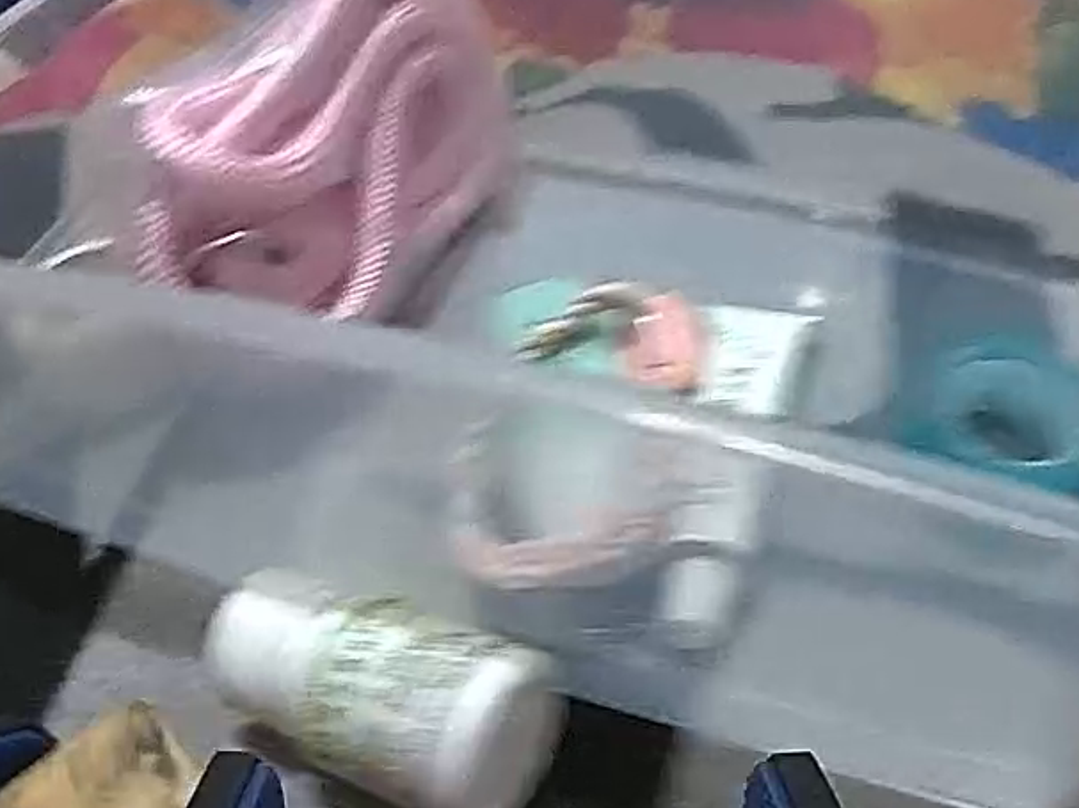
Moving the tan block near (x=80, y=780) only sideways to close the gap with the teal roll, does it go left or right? right
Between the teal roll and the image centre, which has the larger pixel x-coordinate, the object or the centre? the object
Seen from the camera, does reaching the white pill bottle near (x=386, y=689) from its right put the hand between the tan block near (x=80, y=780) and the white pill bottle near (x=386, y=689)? no
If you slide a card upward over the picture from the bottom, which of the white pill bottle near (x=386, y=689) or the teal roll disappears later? the teal roll
